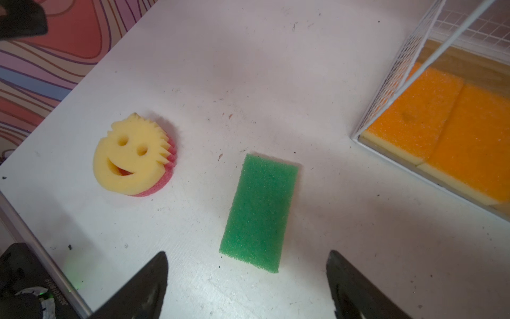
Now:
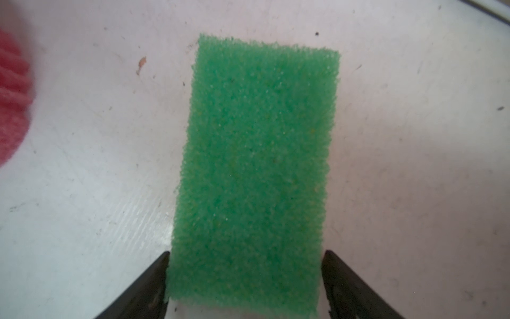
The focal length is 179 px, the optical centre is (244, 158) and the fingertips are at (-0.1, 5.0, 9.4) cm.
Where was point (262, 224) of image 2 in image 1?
[260, 229]
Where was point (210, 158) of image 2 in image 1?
[244, 199]
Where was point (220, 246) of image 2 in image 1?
[242, 235]
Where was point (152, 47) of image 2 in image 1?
[225, 150]
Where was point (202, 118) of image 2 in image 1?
[243, 184]
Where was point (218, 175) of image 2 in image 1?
[246, 207]
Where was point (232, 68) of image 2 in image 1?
[257, 167]
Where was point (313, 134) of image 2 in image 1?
[284, 196]
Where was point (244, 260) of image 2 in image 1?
[251, 242]
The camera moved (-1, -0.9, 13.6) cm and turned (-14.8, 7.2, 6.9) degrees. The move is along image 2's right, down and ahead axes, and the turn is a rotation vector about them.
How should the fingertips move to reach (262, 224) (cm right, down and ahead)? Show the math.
Match in image 1: (260, 229)
Lens distortion: small, but non-square pixels can throw off triangulation
Depth by eye ~ 8.1 cm
Right of the camera ~ 0.8 cm
Down from the camera ~ 2.8 cm
Offset = (right, down, depth) - fingertips = (0.8, 2.8, 8.1) - (-0.1, 5.0, 9.4) = (0.9, -2.2, -1.3) cm
Between the fingers? no
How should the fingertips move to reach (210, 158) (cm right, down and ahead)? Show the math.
Match in image 1: (244, 199)
Lens distortion: small, but non-square pixels can throw off triangulation
Depth by eye ~ 8.3 cm
Right of the camera = (x - centre x) * depth / focal length = (210 - 244) * 8.3 / 179 = -1.6 cm
Down from the camera = (y - centre y) * depth / focal length = (158 - 158) * 8.3 / 179 = 0.0 cm
Offset = (right, down, depth) - fingertips = (-1.6, 0.0, 8.3) - (-0.1, 5.0, 9.4) = (-1.5, -5.0, -1.1) cm
Between the fingers? no
